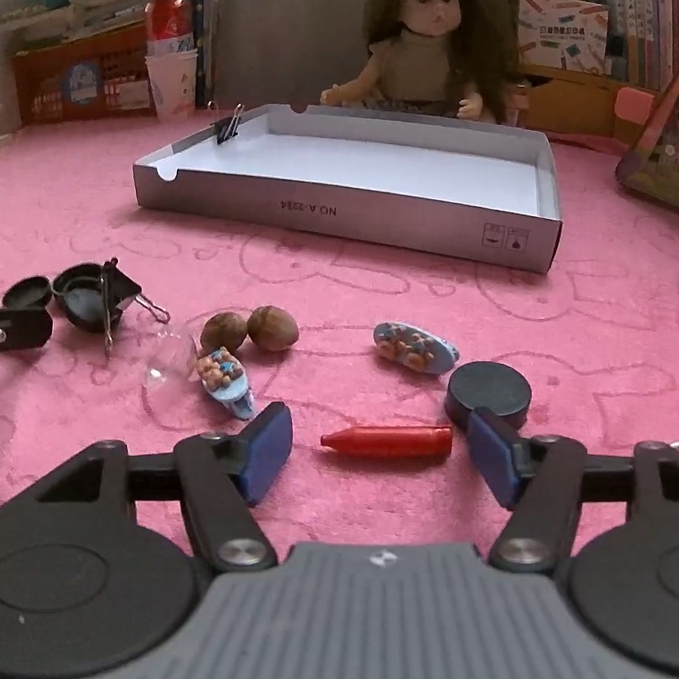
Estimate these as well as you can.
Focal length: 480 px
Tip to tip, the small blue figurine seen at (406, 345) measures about 4 centimetres.
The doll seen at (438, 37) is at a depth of 48 centimetres.
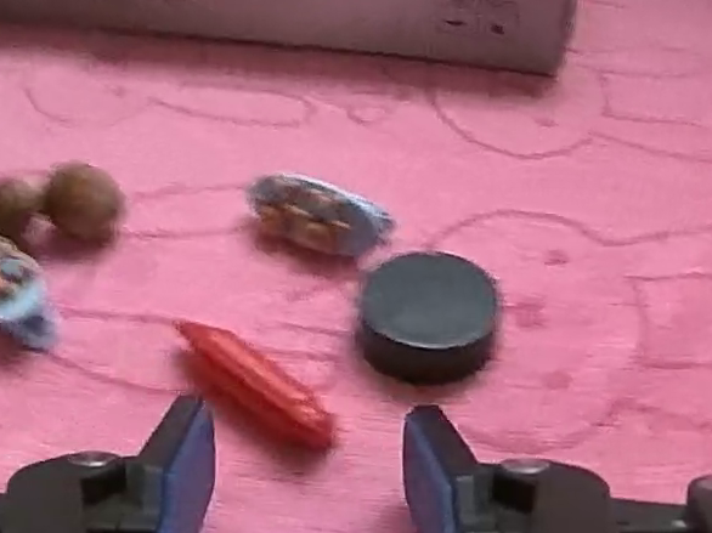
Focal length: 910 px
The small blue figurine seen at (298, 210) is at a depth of 23 centimetres.
